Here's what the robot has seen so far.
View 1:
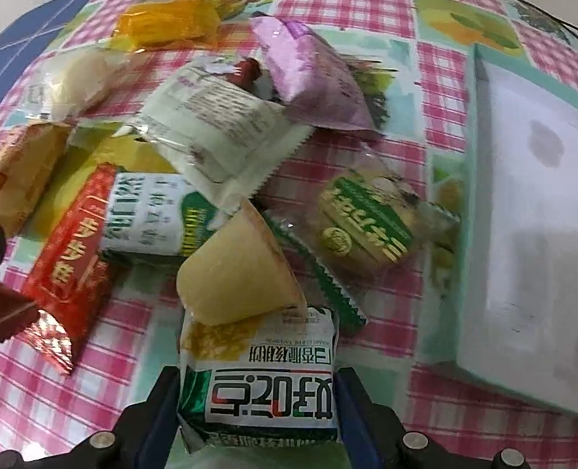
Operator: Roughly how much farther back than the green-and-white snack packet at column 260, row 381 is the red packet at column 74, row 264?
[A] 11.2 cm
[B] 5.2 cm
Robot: [B]
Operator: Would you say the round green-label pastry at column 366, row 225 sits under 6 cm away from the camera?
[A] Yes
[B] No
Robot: [B]
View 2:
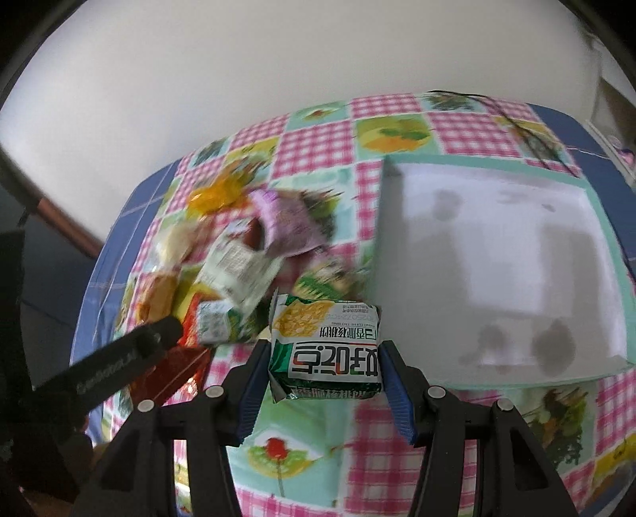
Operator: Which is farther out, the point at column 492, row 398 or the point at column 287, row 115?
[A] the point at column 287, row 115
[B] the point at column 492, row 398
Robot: [A]
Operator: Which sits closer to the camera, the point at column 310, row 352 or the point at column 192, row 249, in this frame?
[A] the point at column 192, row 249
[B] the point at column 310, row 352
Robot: [B]
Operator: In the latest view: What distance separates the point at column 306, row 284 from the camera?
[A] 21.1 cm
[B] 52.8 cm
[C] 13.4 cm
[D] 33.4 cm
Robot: [A]
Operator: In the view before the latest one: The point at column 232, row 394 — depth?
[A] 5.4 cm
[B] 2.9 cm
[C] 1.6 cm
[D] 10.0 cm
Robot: [D]
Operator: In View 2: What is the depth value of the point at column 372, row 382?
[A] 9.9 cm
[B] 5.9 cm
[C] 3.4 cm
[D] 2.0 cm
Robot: [A]
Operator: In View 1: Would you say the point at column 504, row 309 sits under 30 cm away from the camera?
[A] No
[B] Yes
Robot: [B]
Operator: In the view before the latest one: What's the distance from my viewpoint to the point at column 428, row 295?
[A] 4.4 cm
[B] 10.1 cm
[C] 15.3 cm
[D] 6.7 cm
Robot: [C]
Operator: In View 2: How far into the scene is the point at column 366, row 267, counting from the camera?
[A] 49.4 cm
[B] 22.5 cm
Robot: [B]
